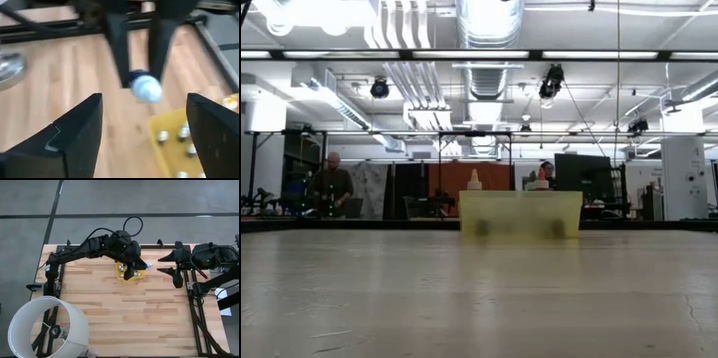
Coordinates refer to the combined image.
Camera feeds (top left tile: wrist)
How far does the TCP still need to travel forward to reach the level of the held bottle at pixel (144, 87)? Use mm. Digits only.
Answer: 37
